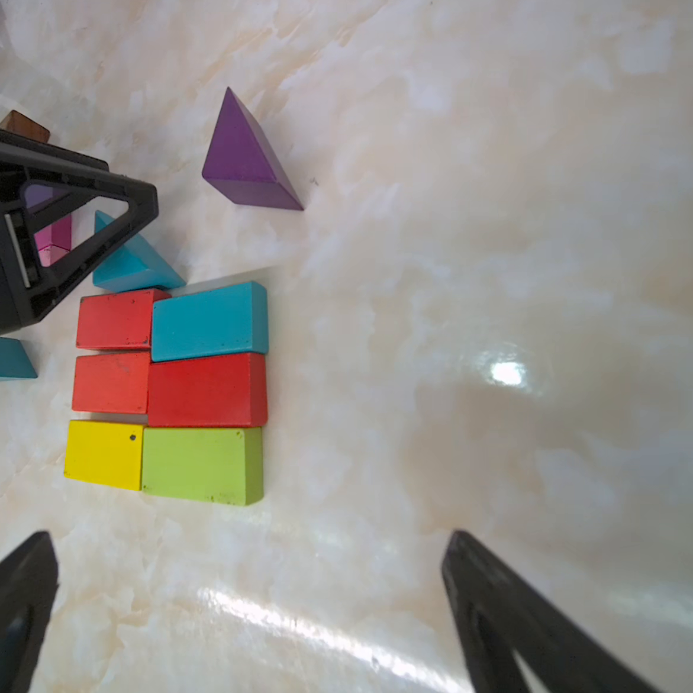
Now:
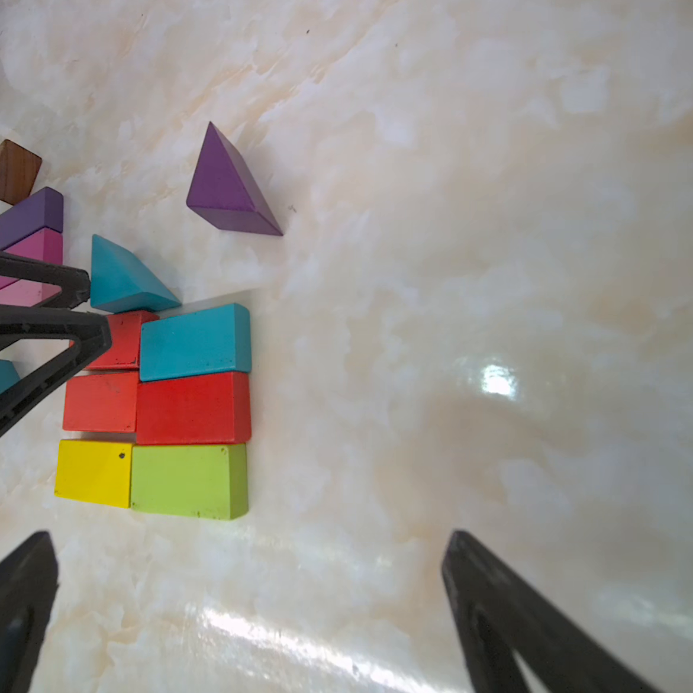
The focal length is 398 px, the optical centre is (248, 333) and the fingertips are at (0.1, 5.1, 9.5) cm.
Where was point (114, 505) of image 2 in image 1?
[124, 488]
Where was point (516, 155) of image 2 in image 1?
[565, 121]
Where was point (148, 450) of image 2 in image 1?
[160, 432]
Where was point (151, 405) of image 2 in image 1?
[163, 386]
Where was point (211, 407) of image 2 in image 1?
[226, 389]
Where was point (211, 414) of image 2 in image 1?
[226, 396]
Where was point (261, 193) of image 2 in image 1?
[281, 165]
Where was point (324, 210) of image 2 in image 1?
[348, 183]
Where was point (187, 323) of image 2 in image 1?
[202, 301]
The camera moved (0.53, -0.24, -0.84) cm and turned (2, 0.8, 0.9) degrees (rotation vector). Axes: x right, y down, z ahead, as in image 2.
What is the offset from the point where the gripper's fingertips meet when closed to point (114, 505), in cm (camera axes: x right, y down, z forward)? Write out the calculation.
Same point in image 1: (124, 488)
Lens distortion: small
Without the rotation = (124, 488) rotated by (-2, -0.8, -0.9) degrees = (119, 507)
Shift in x = 119 - 114 = 5 px, too small to triangulate
Depth: about 20.6 cm
Right of the camera: about -6.9 cm
Down from the camera: about 8.3 cm
From the fingertips = (right, down, depth) - fingertips = (-6.9, 8.3, 20.6) - (0.1, 5.1, 9.5) = (-7.0, 3.2, 11.1) cm
Is that point where the fingertips would close? no
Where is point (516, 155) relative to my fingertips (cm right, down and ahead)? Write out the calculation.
Same point in image 1: (565, 121)
Lens distortion: small
Without the rotation = (565, 121) rotated by (-2, -0.8, -0.9) degrees = (547, 136)
Shift in x = 547 - 516 = 31 px
Pixels from centre = 547 - 248 = 299 px
Depth = (focal length * move right - pixels from centre * move ahead) / shift = (398 * 0.53 - 299 * (-0.84)) / 31 = (210.94 - (-251.16)) / 31 = 462.1 / 31 = 14.9 cm
Right of the camera: about 10.1 cm
Down from the camera: about -6.2 cm
From the fingertips = (right, down, depth) - fingertips = (10.1, -6.2, 14.9) - (0.1, 5.1, 9.5) = (10.0, -11.3, 5.4) cm
Is that point where the fingertips would close? no
